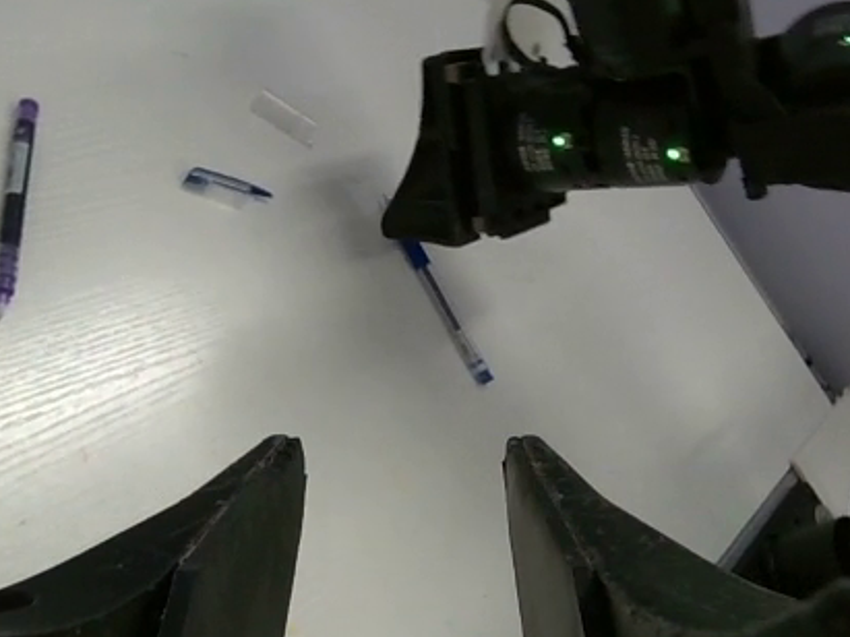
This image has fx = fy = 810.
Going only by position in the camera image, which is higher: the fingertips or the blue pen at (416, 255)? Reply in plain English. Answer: In the camera image, the blue pen at (416, 255) appears higher than the fingertips.
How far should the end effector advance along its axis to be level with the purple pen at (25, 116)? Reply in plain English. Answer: About 260 millimeters, forward only.
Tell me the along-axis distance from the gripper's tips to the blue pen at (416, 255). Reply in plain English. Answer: Estimated 295 millimeters.
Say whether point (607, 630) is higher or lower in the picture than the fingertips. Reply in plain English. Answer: In the picture, point (607, 630) appears lower than the fingertips.
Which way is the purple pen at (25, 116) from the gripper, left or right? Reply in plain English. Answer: Left, judging by the image.
